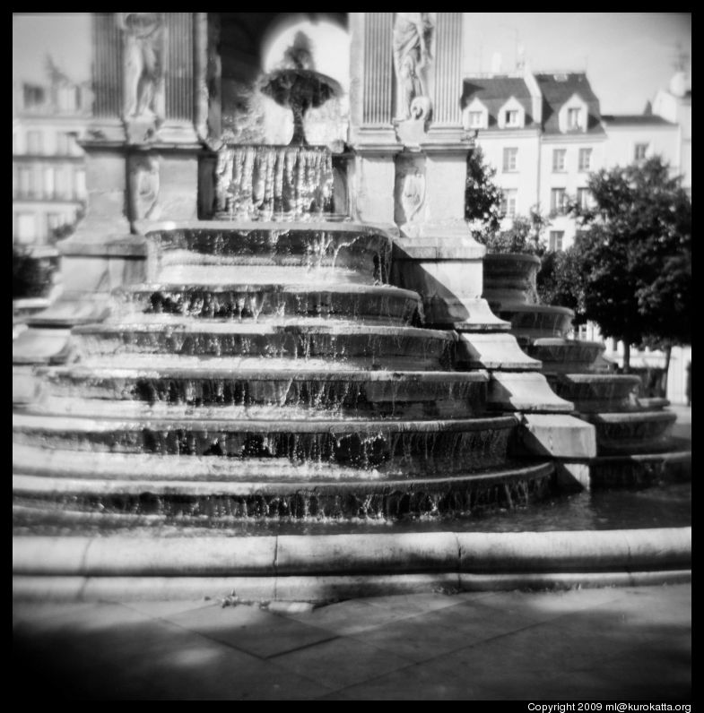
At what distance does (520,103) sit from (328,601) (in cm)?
2720

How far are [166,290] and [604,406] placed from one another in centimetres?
647

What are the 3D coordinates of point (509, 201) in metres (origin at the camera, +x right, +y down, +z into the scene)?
(8.22, -8.06, 41.62)

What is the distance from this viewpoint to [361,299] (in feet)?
31.6

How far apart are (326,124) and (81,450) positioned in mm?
9860

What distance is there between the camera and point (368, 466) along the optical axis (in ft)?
25.3

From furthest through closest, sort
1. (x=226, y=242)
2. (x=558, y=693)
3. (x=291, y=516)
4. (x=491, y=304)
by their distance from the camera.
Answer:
(x=491, y=304) > (x=226, y=242) > (x=291, y=516) > (x=558, y=693)

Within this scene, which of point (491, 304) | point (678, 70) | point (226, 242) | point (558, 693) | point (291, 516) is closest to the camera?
point (558, 693)

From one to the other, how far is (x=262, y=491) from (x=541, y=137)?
32.0 meters

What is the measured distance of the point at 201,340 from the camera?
8648mm

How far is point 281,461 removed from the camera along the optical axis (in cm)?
760

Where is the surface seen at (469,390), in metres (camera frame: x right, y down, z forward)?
(1.39, 0.40, 9.48)

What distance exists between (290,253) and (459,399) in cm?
316

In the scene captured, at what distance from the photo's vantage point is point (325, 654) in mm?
4070

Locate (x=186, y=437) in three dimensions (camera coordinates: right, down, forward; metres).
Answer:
(-1.56, 0.77, 7.53)

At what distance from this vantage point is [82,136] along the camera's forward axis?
12.6 m

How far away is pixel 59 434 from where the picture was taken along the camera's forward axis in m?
7.78

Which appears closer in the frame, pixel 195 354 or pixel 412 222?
pixel 195 354

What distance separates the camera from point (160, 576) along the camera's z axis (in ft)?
16.3

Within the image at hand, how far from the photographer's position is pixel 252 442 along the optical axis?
7570 millimetres

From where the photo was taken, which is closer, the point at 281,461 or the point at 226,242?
the point at 281,461

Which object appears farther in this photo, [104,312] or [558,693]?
[104,312]

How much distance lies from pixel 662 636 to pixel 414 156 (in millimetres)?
10257
